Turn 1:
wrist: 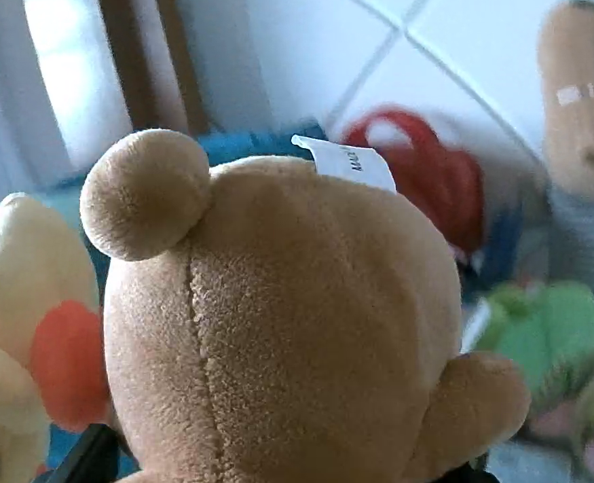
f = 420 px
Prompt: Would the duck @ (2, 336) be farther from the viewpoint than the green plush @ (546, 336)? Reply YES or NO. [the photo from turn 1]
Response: NO.

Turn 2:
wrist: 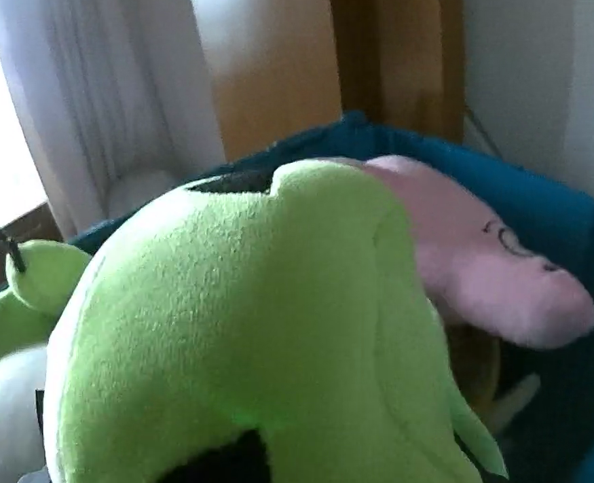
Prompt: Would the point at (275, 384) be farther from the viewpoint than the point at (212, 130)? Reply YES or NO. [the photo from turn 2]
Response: NO.

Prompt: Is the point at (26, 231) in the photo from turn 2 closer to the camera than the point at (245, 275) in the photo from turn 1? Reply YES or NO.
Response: NO.

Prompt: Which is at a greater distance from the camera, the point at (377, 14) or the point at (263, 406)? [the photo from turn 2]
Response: The point at (377, 14).

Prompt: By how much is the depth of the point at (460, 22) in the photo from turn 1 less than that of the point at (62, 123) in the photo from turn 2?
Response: 37.0 cm.

